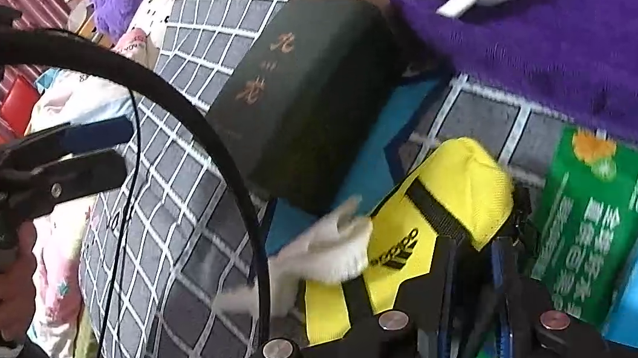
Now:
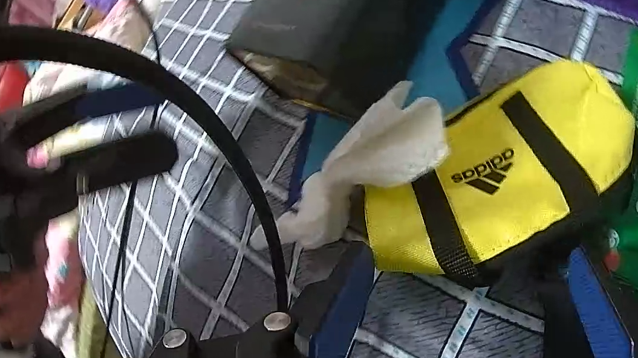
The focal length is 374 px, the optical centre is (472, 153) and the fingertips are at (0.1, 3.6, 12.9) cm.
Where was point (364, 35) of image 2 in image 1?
[308, 141]
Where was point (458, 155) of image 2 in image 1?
[377, 242]
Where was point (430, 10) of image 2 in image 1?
[374, 107]
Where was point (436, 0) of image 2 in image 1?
[382, 95]
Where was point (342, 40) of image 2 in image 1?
[287, 147]
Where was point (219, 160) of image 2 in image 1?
[197, 230]
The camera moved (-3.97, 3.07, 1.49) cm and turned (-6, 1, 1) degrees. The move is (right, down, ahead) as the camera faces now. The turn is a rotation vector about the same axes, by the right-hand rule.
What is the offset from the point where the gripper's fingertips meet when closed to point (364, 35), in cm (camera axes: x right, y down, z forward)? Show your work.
In image 1: (308, 141)
Lens distortion: too large to triangulate
Depth by eye ≈ 15.3 cm
Right of the camera ≈ -4.7 cm
Down from the camera ≈ -5.2 cm
Offset = (right, down, depth) − fingertips = (-4.7, -5.2, 15.3) − (0.1, 3.6, 12.9) = (-4.8, -8.8, 2.4) cm
Between the fingers? no
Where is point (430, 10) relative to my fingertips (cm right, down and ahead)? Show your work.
In image 1: (374, 107)
Lens distortion: small
With the camera's turn undone = (374, 107) rotated by (6, -1, -1) degrees = (364, 68)
Shift in x = 364 − 430 = -66 px
Pixels from centre = 364 − 472 = -108 px
Depth = (focal length × move right − pixels from centre × move ahead) / shift = (374 × (-3.97) − (-108) × 1.49) / (-66) = (-1484.78 − (-160.92)) / (-66) = -1323.86 / (-66) = 20.1 cm
Right of the camera ≈ -2.4 cm
Down from the camera ≈ -8.1 cm
Offset = (right, down, depth) − fingertips = (-2.4, -8.1, 20.1) − (0.1, 3.6, 12.9) = (-2.5, -11.7, 7.2) cm
Between the fingers? no
